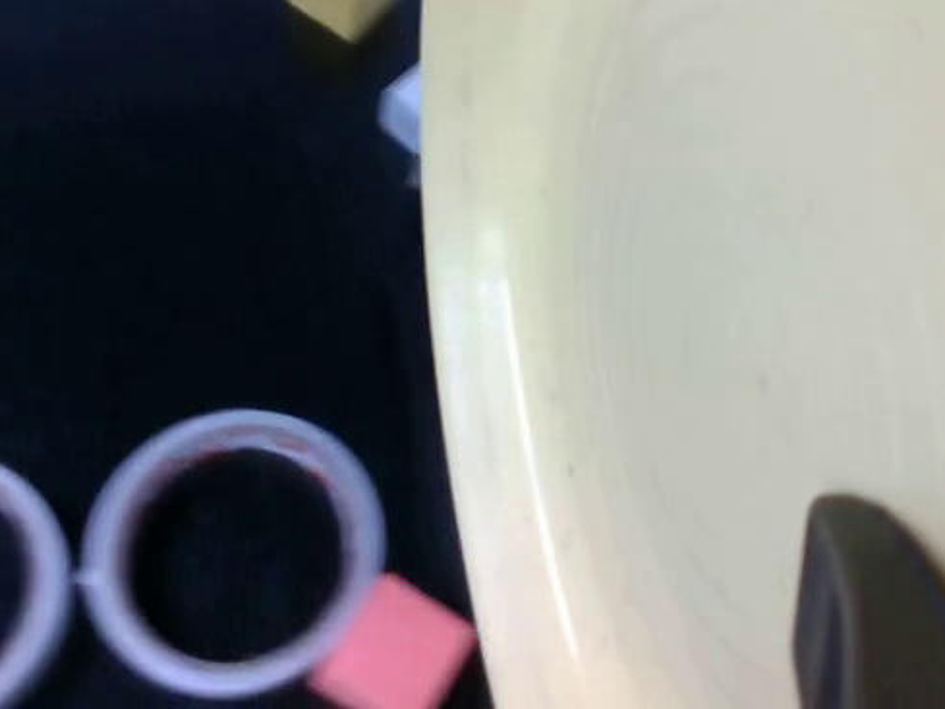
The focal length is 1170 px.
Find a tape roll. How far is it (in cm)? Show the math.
Position in the image: (176, 449)
Edges: (113, 474), (346, 629)
Span in the image = √((346 - 113)² + (629 - 474)²) = 280 px
True span ≈ 9.5 cm
Distance from the camera = focal length × true span / span in the image = 1170 × 9.5 / 280 = 39.7 cm
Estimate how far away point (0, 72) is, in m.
0.473
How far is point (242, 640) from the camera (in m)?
0.395
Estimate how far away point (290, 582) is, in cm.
40.5
